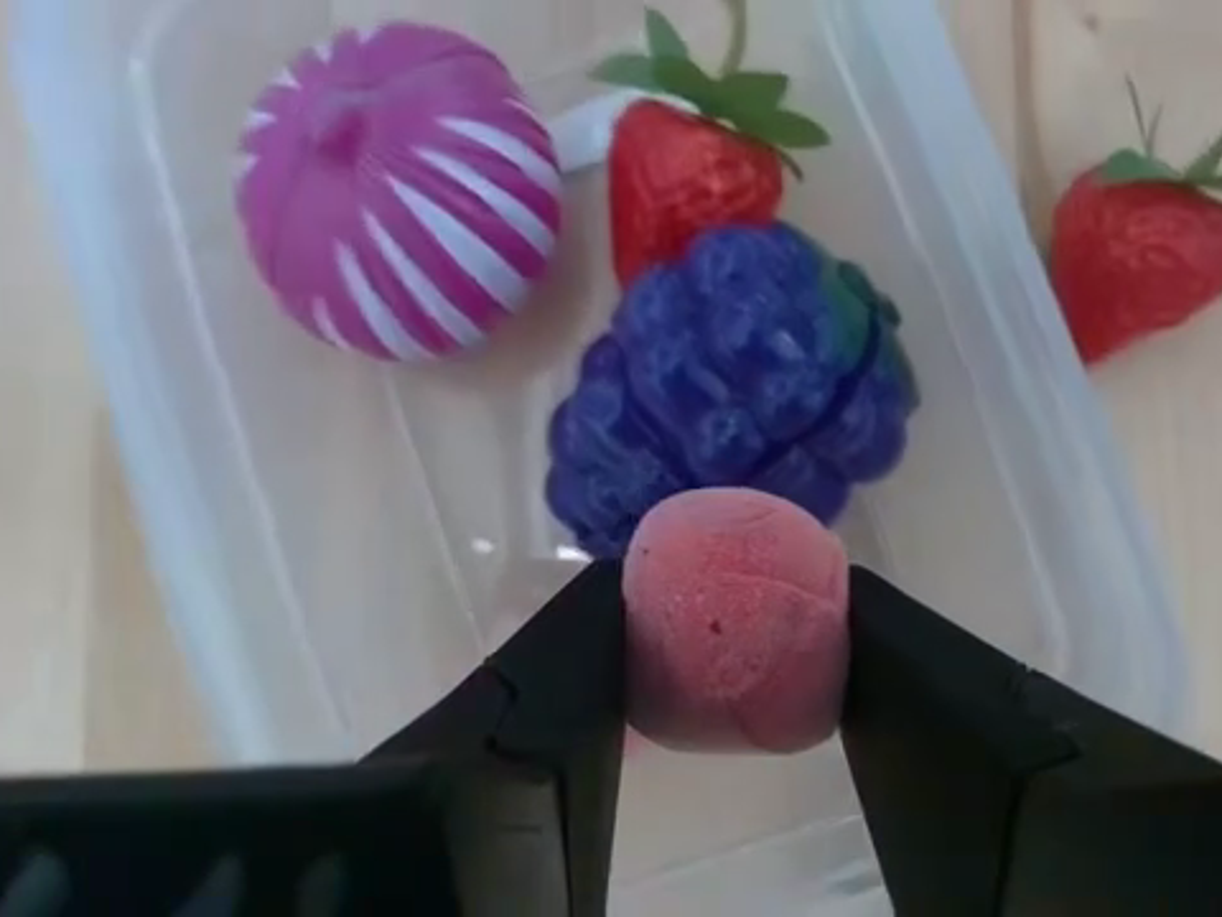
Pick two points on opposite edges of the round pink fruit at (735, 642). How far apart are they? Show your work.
Actual span ≈ 3.0 cm
Endpoints: (735, 490), (735, 752)
Apparent span = 752 − 490 = 262 px
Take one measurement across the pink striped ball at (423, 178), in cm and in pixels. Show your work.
Actual span ≈ 4.9 cm
Endpoints: (257, 267), (536, 119)
Apparent span = √((536 − 257)² + (267 − 119)²) = 316 px
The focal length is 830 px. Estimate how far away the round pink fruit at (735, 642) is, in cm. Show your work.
Depth = focal length × actual span ÷ apparent span = 830 × 3.0 ÷ 262 = 9.5 cm
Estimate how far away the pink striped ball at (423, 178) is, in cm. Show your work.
Depth = focal length × actual span ÷ apparent span = 830 × 4.9 ÷ 316 = 12.9 cm
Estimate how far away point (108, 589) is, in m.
0.165
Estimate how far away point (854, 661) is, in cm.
9.1
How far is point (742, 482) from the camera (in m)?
0.118
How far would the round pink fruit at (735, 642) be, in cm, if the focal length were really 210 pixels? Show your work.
Depth = focal length × actual span ÷ apparent span = 210 × 3.0 ÷ 262 = 2.4 cm
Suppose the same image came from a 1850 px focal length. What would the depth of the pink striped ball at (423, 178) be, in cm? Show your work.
Depth = focal length × actual span ÷ apparent span = 1850 × 4.9 ÷ 316 = 28.7 cm
